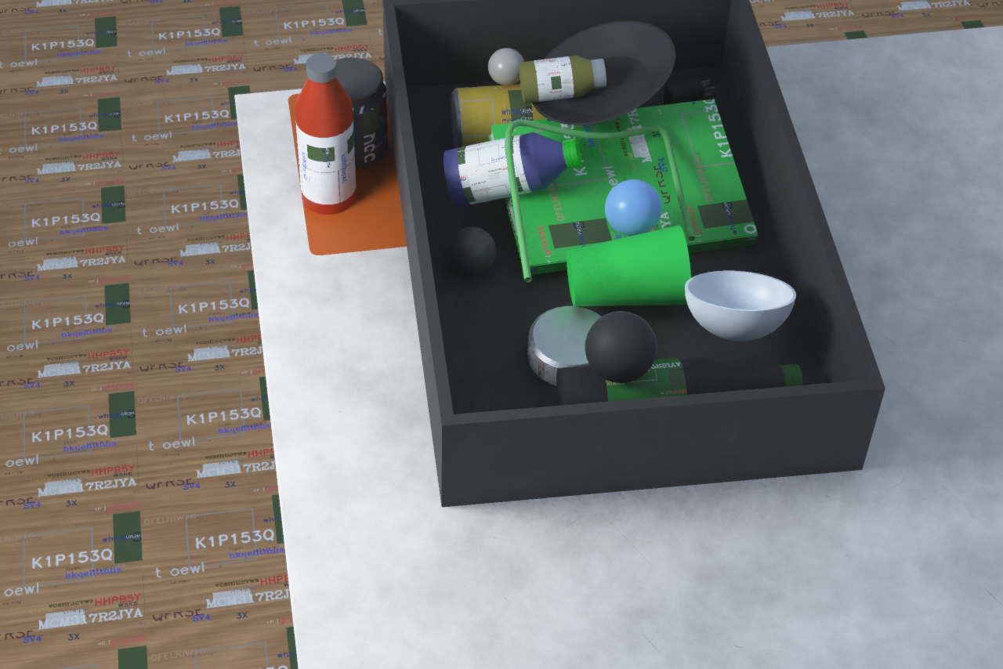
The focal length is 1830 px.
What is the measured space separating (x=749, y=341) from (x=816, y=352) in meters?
0.067

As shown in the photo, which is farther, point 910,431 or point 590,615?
point 910,431

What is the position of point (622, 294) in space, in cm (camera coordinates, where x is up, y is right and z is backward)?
(3.9, 11.8, -179.3)

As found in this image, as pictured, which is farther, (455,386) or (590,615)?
(455,386)

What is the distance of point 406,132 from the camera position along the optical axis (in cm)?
185.5

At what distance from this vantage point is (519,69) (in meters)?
1.946

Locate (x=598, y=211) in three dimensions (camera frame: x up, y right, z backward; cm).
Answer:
(12.8, 10.0, -189.6)

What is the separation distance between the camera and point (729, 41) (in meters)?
2.069

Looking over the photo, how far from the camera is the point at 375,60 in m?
3.416

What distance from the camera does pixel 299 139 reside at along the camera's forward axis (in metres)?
1.882

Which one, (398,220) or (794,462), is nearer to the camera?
(794,462)

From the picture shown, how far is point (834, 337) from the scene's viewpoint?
1.750m

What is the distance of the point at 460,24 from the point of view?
6.638 ft

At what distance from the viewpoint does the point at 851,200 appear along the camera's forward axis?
6.494ft

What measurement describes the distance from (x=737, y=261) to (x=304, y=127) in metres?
0.468

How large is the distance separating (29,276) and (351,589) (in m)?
1.571

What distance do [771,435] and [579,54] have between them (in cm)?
53.2
